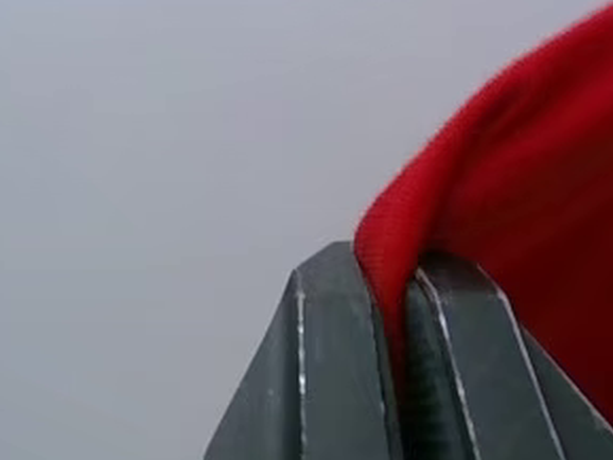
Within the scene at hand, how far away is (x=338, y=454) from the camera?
66 mm

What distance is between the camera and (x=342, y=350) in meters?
0.07

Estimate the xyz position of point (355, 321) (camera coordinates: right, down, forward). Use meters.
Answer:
(0.004, 0.008, 0.077)

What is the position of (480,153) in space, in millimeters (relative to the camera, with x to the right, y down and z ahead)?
(18, -8, 87)

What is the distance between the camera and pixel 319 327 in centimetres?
7.6

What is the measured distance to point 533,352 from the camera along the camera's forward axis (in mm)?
75

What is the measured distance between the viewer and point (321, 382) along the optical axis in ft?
0.23

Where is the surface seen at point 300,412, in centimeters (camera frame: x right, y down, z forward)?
(-0.1, 1.5, 6.9)

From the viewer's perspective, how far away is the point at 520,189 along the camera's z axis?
9.0 centimetres

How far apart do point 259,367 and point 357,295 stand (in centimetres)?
1.2

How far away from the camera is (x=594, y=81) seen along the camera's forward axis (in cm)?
8.8

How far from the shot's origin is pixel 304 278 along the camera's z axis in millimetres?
82

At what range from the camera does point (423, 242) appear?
0.09 m
